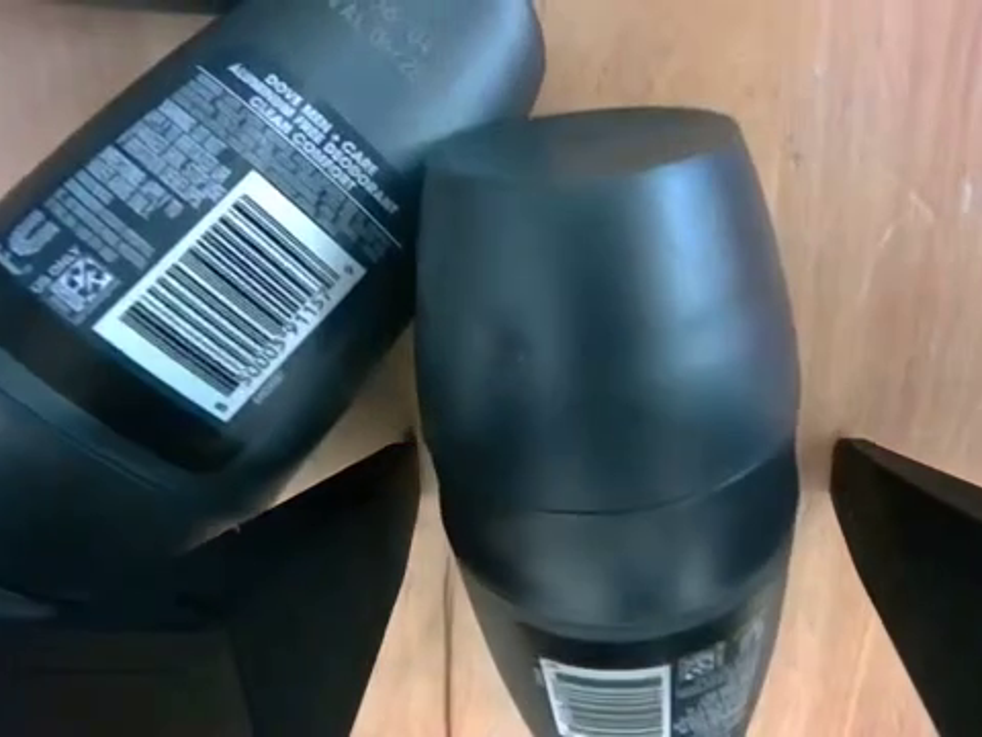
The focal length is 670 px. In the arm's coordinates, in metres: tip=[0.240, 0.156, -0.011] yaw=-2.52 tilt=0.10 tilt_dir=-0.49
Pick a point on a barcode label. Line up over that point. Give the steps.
Barcode label: pixel (195, 267)
Where the gripper would land: (642, 478)
Error right in the picture ≈ -0.049 m
Error up in the picture ≈ 0.039 m
Picture right, in the arm's axes = (cos(yaw), sin(yaw)) = (cos(-2.52), sin(-2.52)) = (-0.813, -0.582)
Picture up, in the arm's axes = (-sin(yaw), cos(yaw)) = (0.582, -0.813)
Move = error right × picture right + error up × picture up = -0.049 × (-0.813, -0.582) + 0.039 × (0.582, -0.813) = (0.063, -0.003) m
Target = tip + move = (0.240, 0.156) + (0.063, -0.003) = (0.303, 0.153) m
Distance to move = √(0.063² + (-0.003)²) = 0.063 m
Lined up to begin with (within 0.02 m)? 0.063 ≥ 0.02, so no
